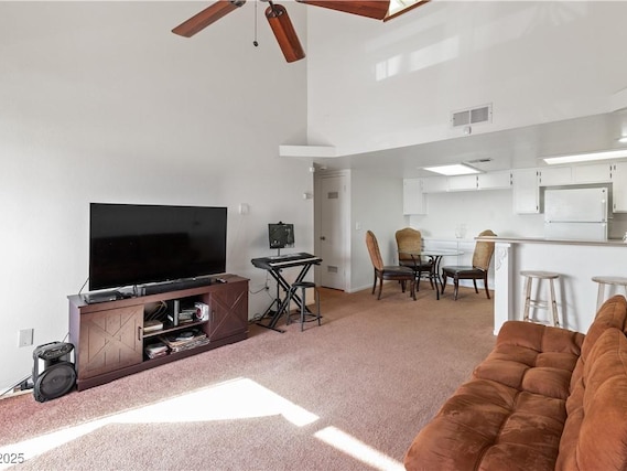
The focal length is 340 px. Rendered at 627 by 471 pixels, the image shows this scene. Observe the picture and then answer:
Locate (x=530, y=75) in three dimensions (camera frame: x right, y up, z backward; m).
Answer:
(1.97, 1.45, -3.04)

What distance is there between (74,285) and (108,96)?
65.8 inches

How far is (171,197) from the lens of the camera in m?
3.41

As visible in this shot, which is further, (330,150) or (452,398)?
(330,150)

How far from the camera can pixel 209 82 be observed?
3724 millimetres

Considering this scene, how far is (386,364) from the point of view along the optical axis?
292cm

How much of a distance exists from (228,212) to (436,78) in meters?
2.74

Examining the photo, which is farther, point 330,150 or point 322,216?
point 322,216

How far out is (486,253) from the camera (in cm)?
538

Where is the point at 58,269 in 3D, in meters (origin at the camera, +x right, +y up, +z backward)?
(-2.08, -0.28, -2.74)

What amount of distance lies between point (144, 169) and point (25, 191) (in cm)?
93

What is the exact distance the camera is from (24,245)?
2.57m

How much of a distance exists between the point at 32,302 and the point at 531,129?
458 cm

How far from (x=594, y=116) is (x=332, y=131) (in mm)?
2781

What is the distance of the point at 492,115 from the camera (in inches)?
128

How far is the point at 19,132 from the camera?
8.34ft

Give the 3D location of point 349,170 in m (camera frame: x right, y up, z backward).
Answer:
(0.61, 1.10, -5.66)

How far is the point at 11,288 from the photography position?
8.27 ft

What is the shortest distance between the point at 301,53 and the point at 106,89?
1.86 metres

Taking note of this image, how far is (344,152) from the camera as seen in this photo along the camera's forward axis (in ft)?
14.7

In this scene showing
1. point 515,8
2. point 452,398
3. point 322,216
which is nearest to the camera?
point 452,398

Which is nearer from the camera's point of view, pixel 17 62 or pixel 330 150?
pixel 17 62

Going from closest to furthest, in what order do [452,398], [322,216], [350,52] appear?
[452,398] → [350,52] → [322,216]
